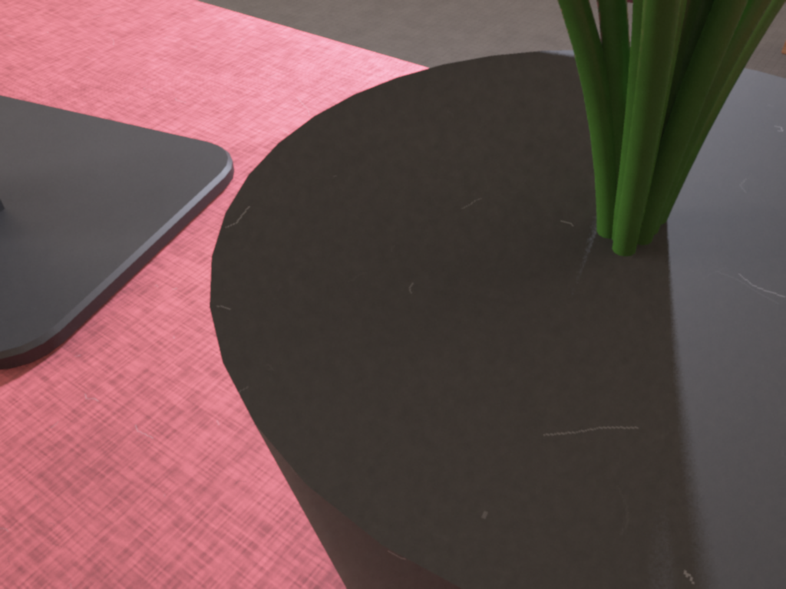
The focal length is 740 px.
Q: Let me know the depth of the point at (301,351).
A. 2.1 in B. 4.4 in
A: B.
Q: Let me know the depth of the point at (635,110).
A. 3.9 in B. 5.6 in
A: A.
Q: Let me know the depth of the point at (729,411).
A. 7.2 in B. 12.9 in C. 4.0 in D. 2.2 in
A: C.
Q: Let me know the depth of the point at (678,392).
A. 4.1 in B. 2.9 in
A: A.
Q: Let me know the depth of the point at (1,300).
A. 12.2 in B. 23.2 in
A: A.
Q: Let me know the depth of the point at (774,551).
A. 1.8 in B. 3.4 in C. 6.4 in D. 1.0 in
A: B.
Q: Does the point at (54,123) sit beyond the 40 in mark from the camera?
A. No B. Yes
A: A.
